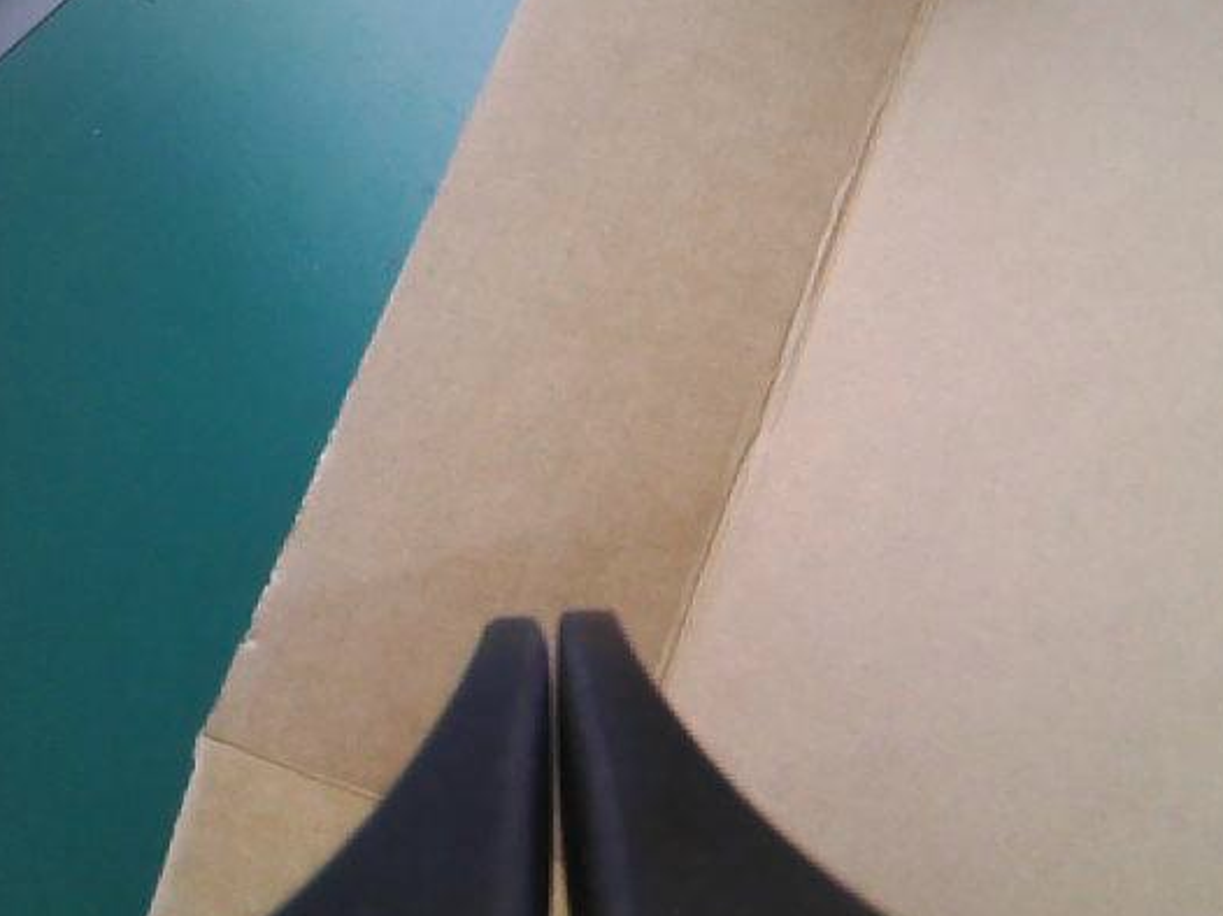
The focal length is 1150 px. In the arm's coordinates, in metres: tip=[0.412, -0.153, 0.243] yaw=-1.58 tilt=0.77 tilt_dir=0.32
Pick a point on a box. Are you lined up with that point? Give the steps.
Box: at (1014, 363)
Going straight down, the gripper lands at: (770, 767)
Offset right in the image: about 0.067 m
Offset up in the image: about 0.090 m
Image right, in the arm's axes = (cos(yaw), sin(yaw)) = (cos(-1.58), sin(-1.58)) = (-0.009, -1.000)
Image up, in the arm's axes = (-sin(yaw), cos(yaw)) = (1.000, -0.009)
Move = offset right * image right + offset up * image up = 0.067 * (-0.009, -1.000) + 0.090 * (1.000, -0.009) = (0.089, -0.068) m
Target = tip + move = (0.412, -0.153) + (0.089, -0.068) = (0.501, -0.221) m
Distance to move = sqrt(0.089^2 + (-0.068)^2) = 0.112 m
Lined up (within 0.02 m)? 0.112 >= 0.02, so no
